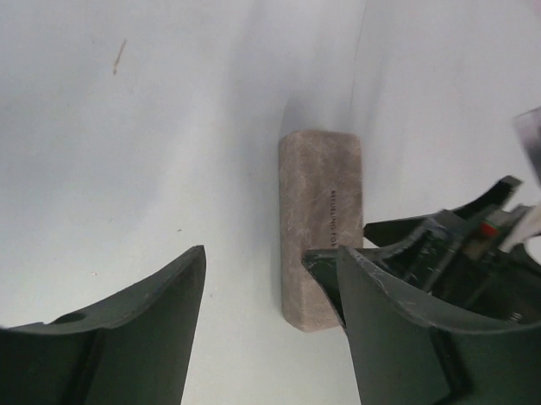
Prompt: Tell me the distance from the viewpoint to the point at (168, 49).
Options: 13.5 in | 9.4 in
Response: 9.4 in

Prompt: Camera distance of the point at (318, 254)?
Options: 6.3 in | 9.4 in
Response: 9.4 in

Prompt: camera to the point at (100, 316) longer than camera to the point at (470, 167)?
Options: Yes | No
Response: No

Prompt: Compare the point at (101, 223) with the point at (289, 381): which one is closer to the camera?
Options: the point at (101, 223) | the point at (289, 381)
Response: the point at (101, 223)

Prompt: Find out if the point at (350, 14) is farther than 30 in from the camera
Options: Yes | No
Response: No

